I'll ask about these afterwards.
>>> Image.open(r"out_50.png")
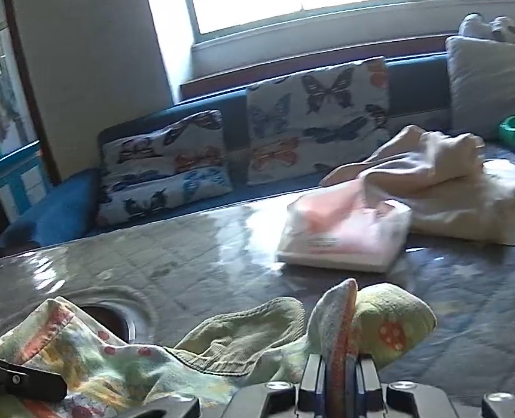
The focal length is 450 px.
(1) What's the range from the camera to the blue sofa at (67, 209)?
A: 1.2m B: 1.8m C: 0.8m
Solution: B
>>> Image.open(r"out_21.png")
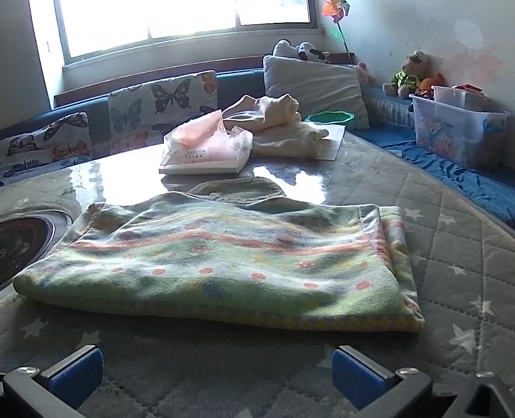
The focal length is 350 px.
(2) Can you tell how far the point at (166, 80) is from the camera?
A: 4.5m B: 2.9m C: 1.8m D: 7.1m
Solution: C
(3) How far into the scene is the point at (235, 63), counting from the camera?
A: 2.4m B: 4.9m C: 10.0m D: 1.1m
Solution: A
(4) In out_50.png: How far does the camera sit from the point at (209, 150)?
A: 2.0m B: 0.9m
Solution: A
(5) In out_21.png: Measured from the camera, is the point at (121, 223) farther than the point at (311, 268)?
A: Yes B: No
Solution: A
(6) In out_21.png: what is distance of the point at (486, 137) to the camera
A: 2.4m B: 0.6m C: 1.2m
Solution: C
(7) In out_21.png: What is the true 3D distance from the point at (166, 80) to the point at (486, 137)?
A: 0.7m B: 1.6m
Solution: B
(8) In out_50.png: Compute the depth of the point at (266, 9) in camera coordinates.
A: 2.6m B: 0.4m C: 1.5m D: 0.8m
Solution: A
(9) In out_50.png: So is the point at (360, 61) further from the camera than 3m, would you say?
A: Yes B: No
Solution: B
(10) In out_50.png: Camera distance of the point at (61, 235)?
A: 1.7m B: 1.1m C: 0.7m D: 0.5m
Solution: A
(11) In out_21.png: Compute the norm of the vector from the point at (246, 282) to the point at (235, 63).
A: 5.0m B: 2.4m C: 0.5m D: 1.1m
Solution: B
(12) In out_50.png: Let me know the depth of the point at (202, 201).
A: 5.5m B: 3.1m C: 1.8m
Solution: C
